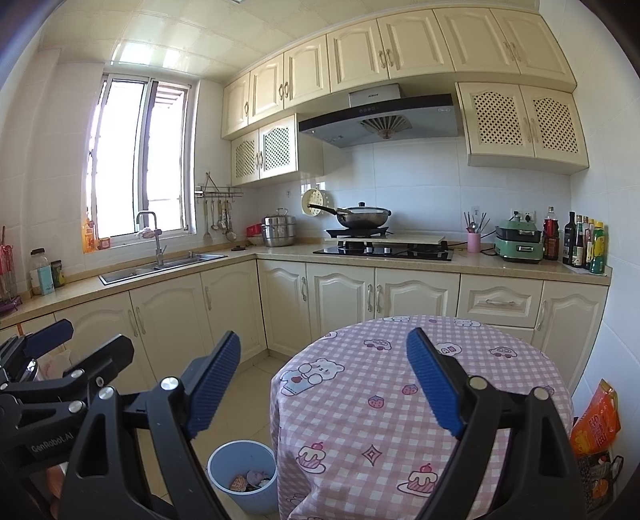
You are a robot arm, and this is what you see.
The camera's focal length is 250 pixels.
1. checking depth order, pixel (281,425) or pixel (169,341) nearer the camera?
Pixel (281,425)
2. Give the depth of pixel (441,246) relative to the camera. Report lengths in millimeters. Roughly is fine.
Around 1237 mm
3. Tell me how far into the scene pixel (396,268) sits, measured from the camera. Report lengths in millimeters. Roughly is fine.
Around 1094 mm
4. Is pixel (292,201) or pixel (363,110) the nearer one?
Pixel (363,110)
5. Judge whether pixel (481,333) lies more than 1000 mm away from the camera.
No
